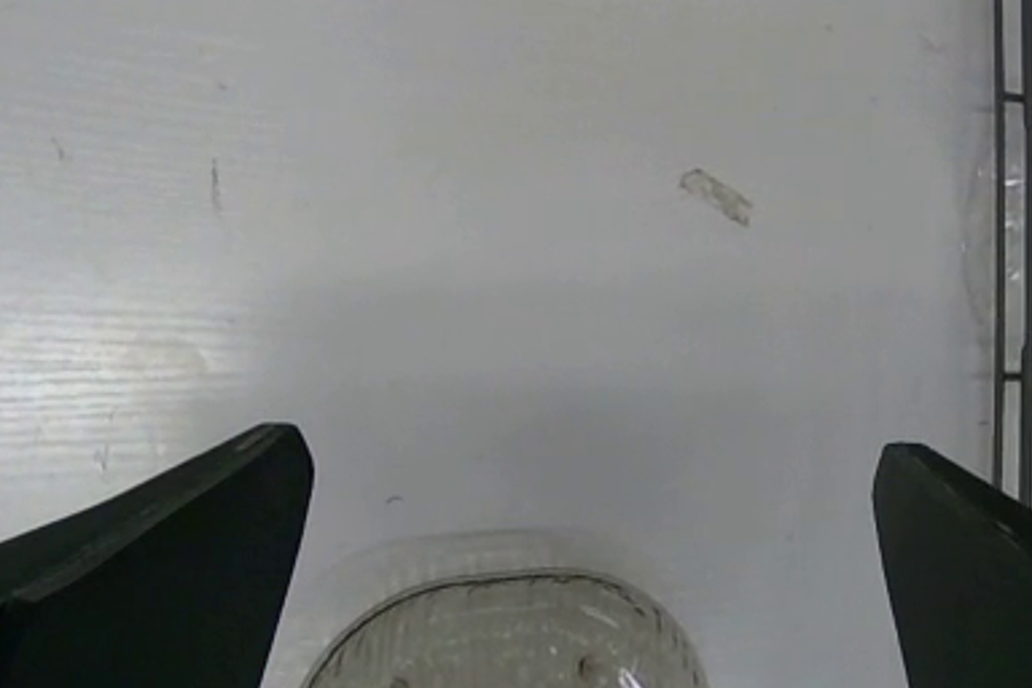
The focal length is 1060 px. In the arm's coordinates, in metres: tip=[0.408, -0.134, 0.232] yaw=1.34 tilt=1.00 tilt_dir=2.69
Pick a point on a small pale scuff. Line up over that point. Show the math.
Small pale scuff: at (697, 181)
Where the gripper would land: (398, 435)
Offset right in the picture ≈ 0.105 m
Offset up in the picture ≈ 0.094 m
Picture right, in the arm's axes = (cos(yaw), sin(yaw)) = (cos(1.34), sin(1.34)) = (0.229, 0.973)
Picture up, in the arm's axes = (-sin(yaw), cos(yaw)) = (-0.973, 0.229)
Move = offset right × picture right + offset up × picture up = 0.105 × (0.229, 0.973) + 0.094 × (-0.973, 0.229) = (-0.067, 0.124) m
New position = tip + move = (0.408, -0.134) + (-0.067, 0.124) = (0.341, -0.010) m
Length of the move = √((-0.067)² + 0.124²) = 0.141 m
Lined up already (within 0.02 m)? 0.141 ≥ 0.02, so no
